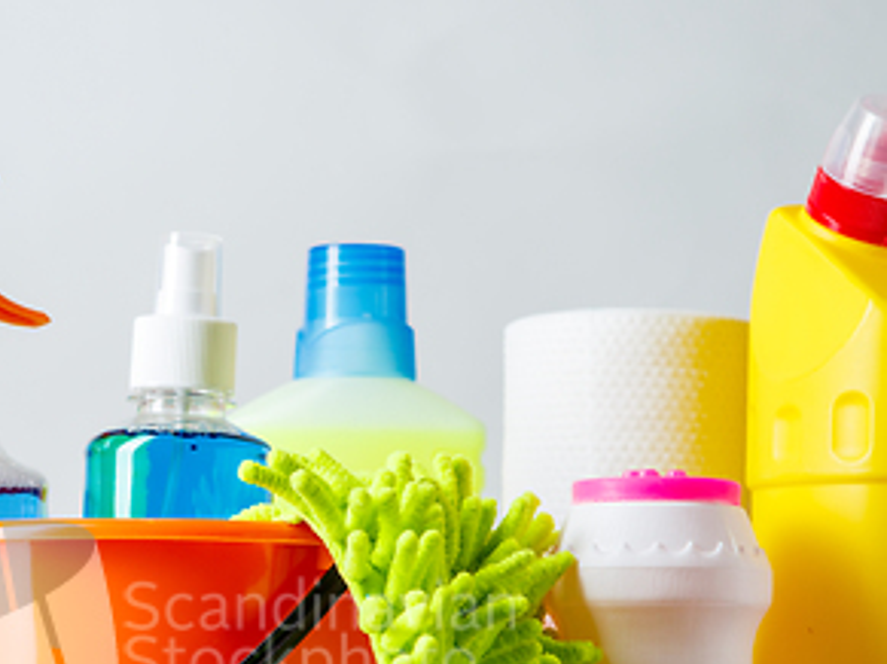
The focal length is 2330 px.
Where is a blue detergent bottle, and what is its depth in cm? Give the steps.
Position in the image: (178, 406)
Opposite edges: (163, 516), (199, 236)
Size in the image = √((199 − 163)² + (516 − 236)²) = 282 px
Physical size ≈ 10.7 cm
Distance = focal length × physical size ÷ size in the image = 2330 × 10.7 ÷ 282 = 88.4 cm
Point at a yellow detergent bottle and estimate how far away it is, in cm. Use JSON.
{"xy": [364, 440], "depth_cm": 91.8}
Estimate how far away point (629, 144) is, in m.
1.269
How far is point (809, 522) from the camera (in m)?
0.830
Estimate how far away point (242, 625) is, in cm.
80.7
